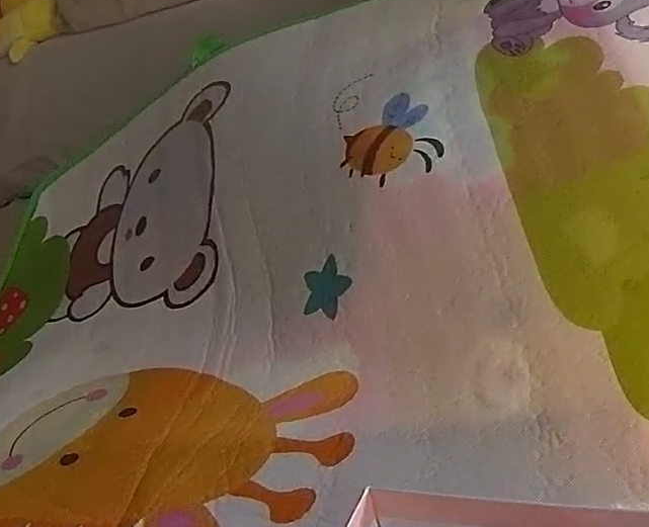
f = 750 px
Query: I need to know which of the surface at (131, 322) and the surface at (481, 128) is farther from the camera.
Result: The surface at (131, 322)
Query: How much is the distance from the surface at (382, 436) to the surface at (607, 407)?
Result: 13 cm
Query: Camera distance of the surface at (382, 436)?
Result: 43 cm
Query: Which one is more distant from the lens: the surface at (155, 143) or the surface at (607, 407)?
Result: The surface at (155, 143)
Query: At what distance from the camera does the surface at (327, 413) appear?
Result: 46 cm
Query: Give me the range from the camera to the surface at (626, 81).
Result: 42 cm
